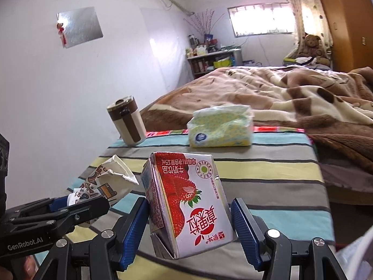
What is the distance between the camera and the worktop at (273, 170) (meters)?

0.249 m

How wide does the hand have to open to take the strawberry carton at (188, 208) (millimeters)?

54 mm

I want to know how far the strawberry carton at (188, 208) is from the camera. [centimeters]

10.4 cm

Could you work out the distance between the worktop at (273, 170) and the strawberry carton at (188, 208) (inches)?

8.0 in

